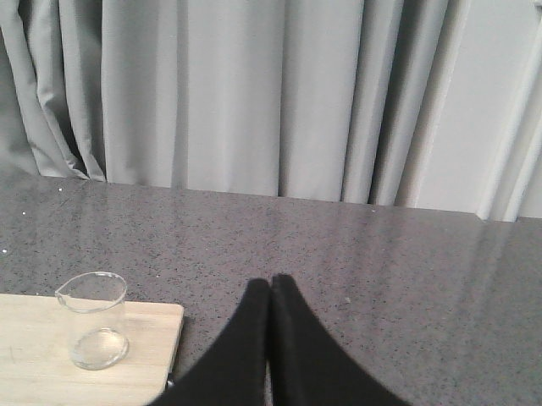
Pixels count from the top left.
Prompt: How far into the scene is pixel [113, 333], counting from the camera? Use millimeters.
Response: approx. 353 mm

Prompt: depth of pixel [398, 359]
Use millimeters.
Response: approx. 393 mm

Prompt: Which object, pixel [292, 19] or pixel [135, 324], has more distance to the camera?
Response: pixel [292, 19]

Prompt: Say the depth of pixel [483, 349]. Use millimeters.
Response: approx. 417 mm

